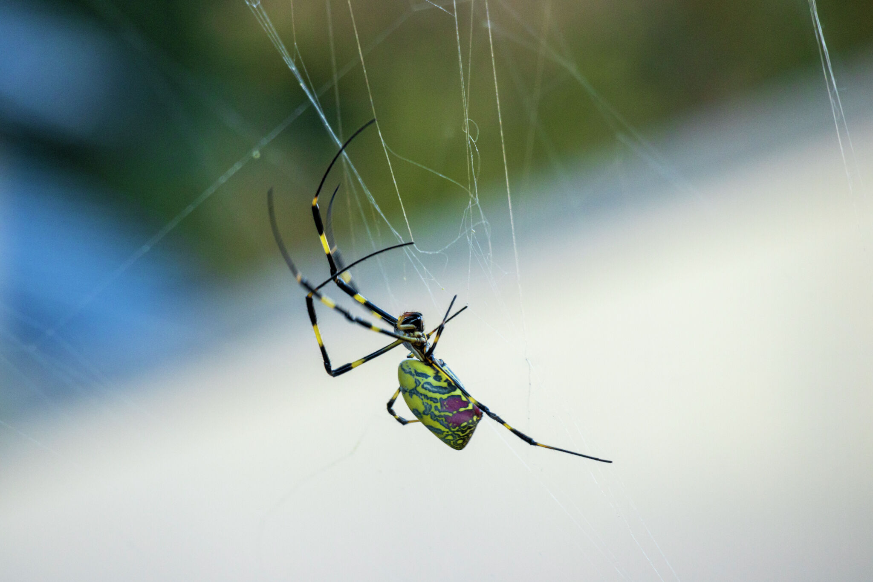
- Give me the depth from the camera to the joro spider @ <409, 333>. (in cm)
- 10.1 centimeters
